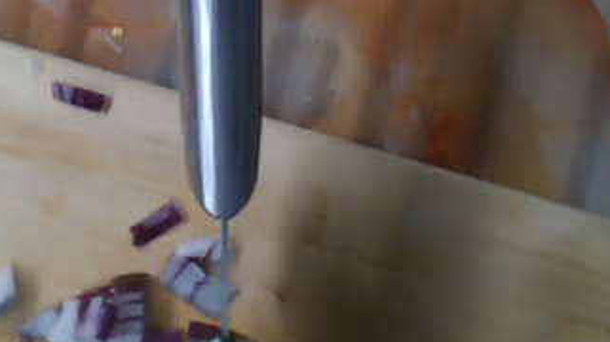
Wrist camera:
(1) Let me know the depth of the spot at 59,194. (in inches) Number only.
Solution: 11.9
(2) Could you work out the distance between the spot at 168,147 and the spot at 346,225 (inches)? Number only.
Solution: 2.7
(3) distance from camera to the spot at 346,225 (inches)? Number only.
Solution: 12.1
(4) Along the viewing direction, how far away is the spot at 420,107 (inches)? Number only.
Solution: 12.9
